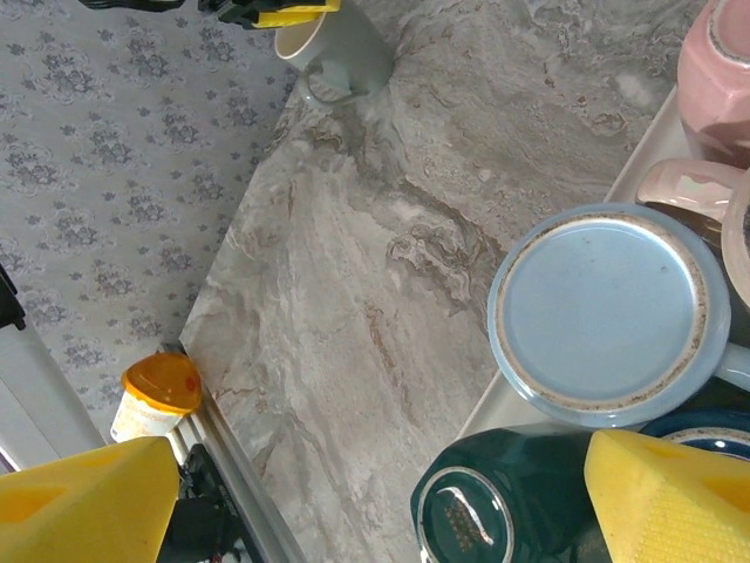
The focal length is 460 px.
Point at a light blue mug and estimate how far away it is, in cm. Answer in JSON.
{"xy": [604, 311], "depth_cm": 20.2}
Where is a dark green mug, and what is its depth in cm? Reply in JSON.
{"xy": [492, 503], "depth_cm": 18.5}
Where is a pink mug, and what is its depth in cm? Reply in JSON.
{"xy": [715, 70], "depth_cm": 17.0}
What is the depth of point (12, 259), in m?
0.546
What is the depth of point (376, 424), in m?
0.383
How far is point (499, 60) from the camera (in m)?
0.384
